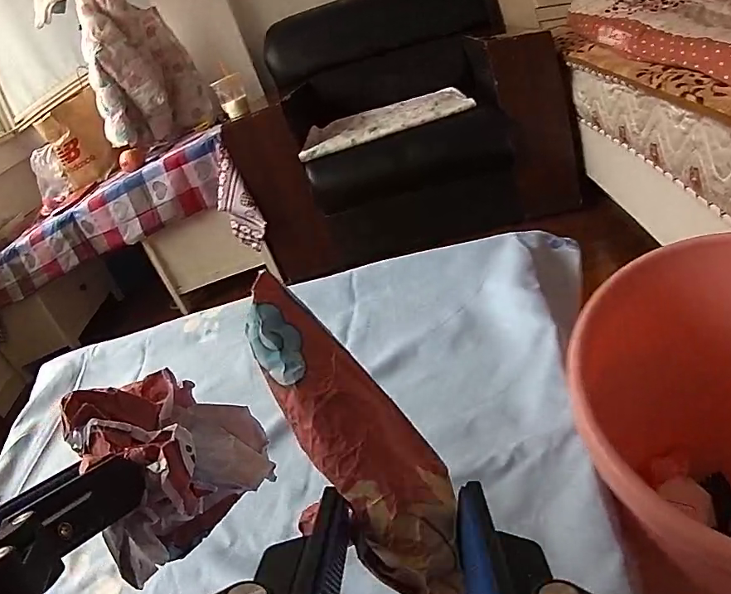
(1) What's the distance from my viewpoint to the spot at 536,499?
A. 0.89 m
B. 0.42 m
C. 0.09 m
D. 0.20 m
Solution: D
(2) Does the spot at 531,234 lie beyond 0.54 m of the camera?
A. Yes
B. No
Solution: B
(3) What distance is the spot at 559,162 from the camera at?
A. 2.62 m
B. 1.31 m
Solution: B
